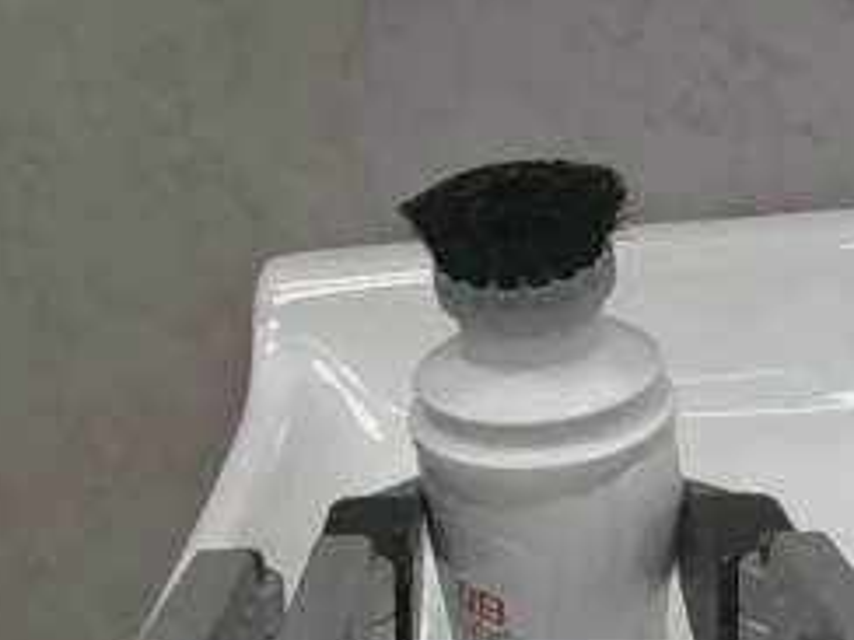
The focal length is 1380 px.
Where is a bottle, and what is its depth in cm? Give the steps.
Position in the image: (540, 403)
Edge pixels: (410, 416), (671, 393)
Span in pixels = √((671 - 410)² + (416 - 393)²) = 262 px
Actual span ≈ 3.8 cm
Depth = focal length · actual span / span in pixels = 1380 · 3.8 / 262 = 20.0 cm
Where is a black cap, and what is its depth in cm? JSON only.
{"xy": [502, 225], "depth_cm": 19.0}
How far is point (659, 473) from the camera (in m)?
0.197
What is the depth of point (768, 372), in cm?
39.2
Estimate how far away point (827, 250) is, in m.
0.402
